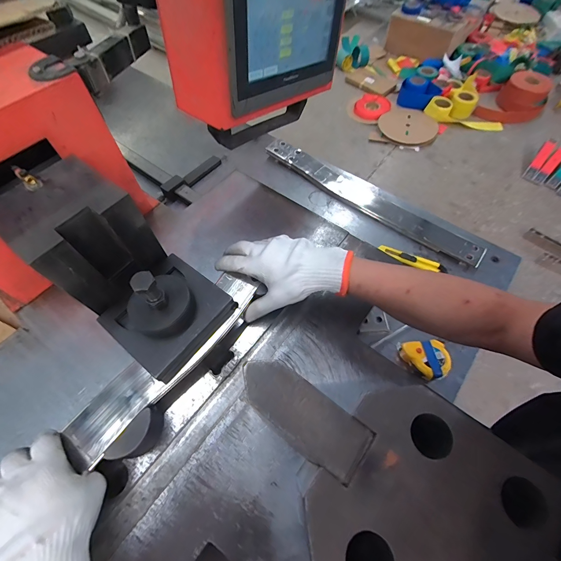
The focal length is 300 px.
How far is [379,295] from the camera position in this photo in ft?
1.181

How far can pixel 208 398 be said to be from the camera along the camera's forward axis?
371 millimetres

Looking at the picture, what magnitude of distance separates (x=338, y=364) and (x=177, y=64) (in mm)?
417

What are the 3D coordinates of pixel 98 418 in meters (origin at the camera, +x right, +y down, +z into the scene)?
(-0.205, 0.156, 0.333)

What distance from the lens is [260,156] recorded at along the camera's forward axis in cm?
81.5

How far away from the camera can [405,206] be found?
710 mm

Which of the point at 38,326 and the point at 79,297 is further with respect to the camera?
the point at 38,326

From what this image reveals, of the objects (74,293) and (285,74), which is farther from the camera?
(285,74)

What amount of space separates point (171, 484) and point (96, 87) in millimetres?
484

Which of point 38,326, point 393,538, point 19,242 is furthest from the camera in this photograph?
point 38,326

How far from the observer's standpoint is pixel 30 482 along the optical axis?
268 mm

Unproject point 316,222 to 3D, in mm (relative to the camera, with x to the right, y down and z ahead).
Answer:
(62, -100, 508)

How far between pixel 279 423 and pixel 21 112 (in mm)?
414

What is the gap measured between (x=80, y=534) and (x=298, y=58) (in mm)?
571

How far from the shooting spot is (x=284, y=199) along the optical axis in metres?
0.537

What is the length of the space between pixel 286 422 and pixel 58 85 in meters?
0.426

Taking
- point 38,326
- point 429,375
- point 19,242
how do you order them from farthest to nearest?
point 429,375
point 38,326
point 19,242

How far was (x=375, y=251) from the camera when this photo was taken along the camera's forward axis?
477 mm

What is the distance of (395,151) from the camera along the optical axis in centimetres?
235.7

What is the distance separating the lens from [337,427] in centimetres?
21.6

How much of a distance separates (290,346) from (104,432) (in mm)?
235

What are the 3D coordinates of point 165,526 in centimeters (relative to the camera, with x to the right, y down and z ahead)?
(-12.0, 25.7, 30.9)
